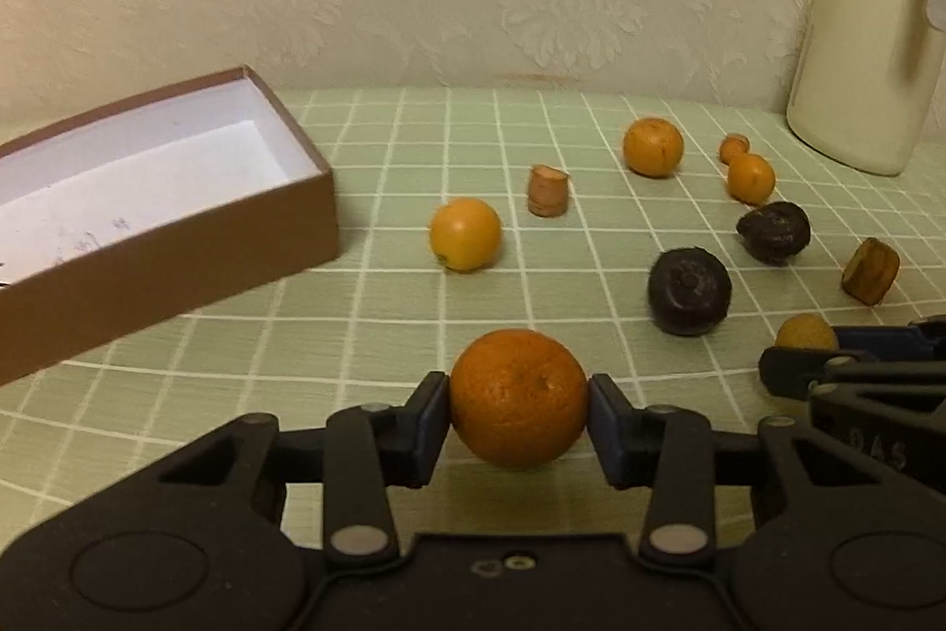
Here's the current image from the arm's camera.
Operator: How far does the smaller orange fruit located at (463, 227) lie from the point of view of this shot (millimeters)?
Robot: About 239 millimeters from the camera.
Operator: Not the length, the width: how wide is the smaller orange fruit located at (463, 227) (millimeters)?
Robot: Probably around 33 millimeters.
